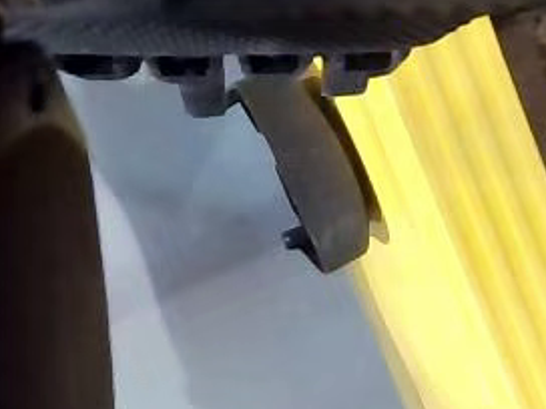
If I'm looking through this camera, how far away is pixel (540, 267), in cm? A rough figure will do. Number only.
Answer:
22
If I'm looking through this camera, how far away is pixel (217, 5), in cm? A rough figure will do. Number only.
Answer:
6
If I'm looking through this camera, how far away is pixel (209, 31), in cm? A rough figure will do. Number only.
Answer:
7
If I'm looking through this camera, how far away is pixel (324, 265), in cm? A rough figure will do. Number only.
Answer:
32
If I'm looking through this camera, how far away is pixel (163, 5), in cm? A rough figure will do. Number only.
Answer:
6
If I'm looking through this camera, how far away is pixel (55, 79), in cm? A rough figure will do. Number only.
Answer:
6
